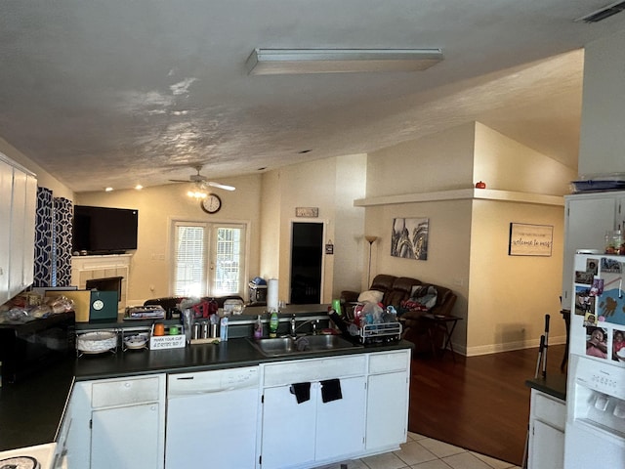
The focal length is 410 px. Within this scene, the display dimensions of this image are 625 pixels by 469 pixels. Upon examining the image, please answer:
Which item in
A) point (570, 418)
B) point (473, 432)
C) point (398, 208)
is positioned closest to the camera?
point (570, 418)

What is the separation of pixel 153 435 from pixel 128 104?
1.98m

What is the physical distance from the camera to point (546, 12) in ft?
7.17

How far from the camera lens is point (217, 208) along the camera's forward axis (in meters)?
9.77

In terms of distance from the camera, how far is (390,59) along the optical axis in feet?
7.37

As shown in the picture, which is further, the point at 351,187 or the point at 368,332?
the point at 351,187

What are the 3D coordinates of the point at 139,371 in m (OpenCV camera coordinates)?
(-1.01, 0.80, 2.40)

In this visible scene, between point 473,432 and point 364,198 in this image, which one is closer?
point 473,432

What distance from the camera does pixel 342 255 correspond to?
29.8 ft

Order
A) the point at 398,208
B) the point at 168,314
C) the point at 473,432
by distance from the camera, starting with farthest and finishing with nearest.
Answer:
the point at 398,208, the point at 473,432, the point at 168,314

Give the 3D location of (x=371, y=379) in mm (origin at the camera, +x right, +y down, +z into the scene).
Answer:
(438, 1075, 3055)

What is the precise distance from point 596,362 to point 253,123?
3033mm

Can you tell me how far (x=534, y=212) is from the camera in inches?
263

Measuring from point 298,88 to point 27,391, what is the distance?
7.61 feet

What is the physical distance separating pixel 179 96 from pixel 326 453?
259cm

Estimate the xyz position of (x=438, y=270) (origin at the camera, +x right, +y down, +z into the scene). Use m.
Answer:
(2.10, 0.59, 6.85)

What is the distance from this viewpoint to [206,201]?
9.66 meters

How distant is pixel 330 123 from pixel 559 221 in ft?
15.6

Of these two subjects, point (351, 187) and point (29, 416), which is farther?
point (351, 187)

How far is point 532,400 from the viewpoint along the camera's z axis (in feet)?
8.54

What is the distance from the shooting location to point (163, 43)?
172cm

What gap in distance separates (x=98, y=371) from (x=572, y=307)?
2.64 meters

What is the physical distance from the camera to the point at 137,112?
2719mm
